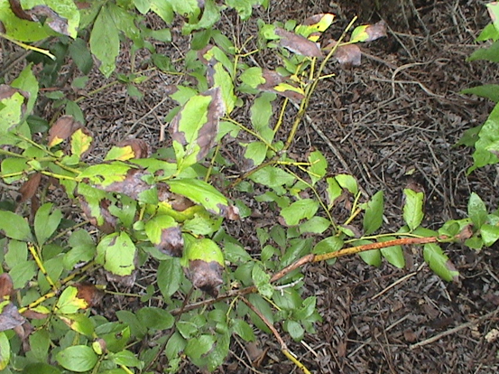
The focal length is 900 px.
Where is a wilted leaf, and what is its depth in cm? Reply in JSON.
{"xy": [198, 125], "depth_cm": 61.6}
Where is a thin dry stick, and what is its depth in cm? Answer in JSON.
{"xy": [318, 258], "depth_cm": 75.3}
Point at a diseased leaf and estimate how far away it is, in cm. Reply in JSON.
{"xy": [4, 17], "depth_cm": 58.0}
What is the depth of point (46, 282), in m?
0.730
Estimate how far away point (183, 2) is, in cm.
63.2
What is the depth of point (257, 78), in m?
0.741
